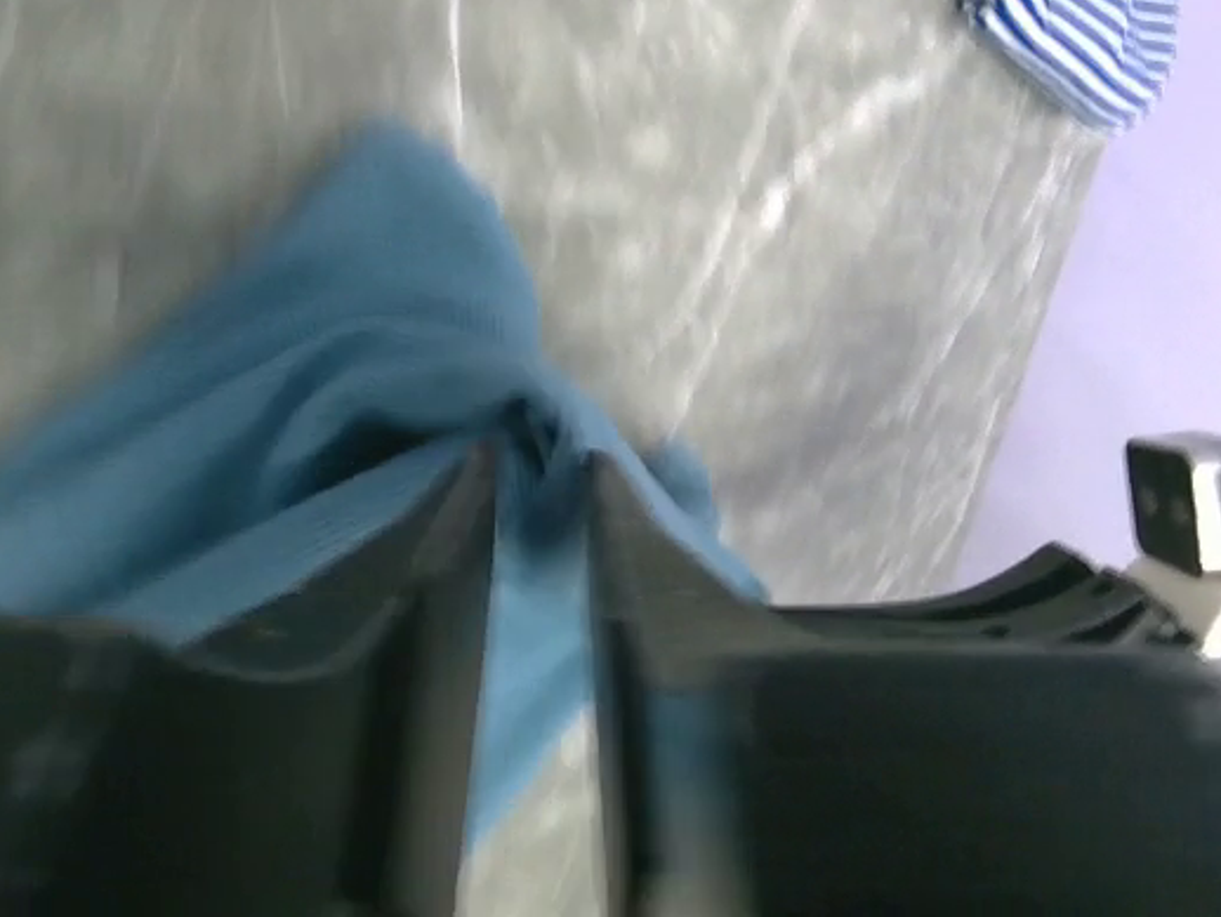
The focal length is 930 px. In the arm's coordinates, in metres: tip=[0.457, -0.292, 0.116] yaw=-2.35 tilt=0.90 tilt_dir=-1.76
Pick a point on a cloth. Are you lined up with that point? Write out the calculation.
Cloth: pixel (227, 467)
Going straight down, the gripper lands at: (286, 328)
Offset right in the picture: about -0.020 m
Offset up in the picture: about -0.025 m
Picture right, in the arm's axes = (cos(yaw), sin(yaw)) = (cos(-2.35), sin(-2.35)) = (-0.703, -0.711)
Picture up, in the arm's axes = (-sin(yaw), cos(yaw)) = (0.711, -0.703)
Move = offset right * picture right + offset up * picture up = -0.020 * (-0.703, -0.711) + (-0.025) * (0.711, -0.703) = (-0.004, 0.032) m
Target = tip + move = (0.457, -0.292) + (-0.004, 0.032) = (0.453, -0.260) m
Length of the move = sqrt((-0.004)^2 + 0.032^2) = 0.032 m
Lined up (within 0.02 m)? 0.032 >= 0.02, so no
